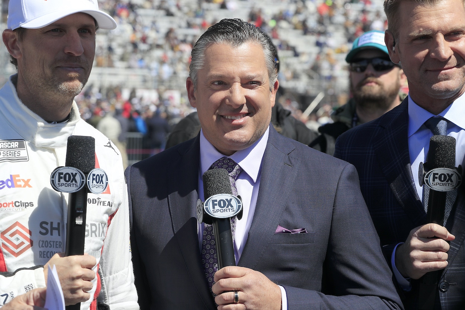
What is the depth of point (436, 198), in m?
2.289
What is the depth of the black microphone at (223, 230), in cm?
211.9
